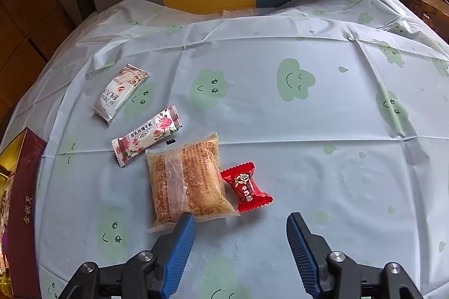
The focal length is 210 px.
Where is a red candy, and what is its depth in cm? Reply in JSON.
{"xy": [245, 187], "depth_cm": 15.9}
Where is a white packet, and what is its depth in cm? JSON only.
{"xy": [120, 92], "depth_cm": 22.7}
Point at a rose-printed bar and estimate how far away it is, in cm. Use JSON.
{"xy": [148, 135], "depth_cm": 19.1}
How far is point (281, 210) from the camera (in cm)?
16.1
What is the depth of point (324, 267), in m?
0.07
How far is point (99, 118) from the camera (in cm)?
22.8
